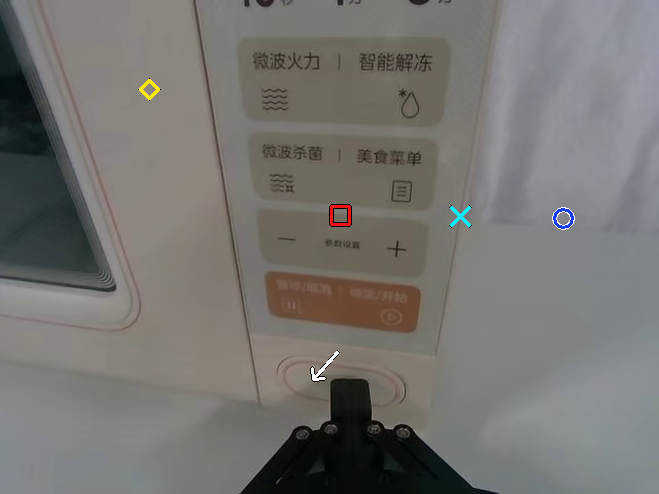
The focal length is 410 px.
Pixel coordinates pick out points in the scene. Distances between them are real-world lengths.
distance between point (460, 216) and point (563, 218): 38.6 cm.
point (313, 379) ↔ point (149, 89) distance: 13.2 cm.
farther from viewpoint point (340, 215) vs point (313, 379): Point (313, 379).
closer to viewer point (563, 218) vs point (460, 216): Point (460, 216).
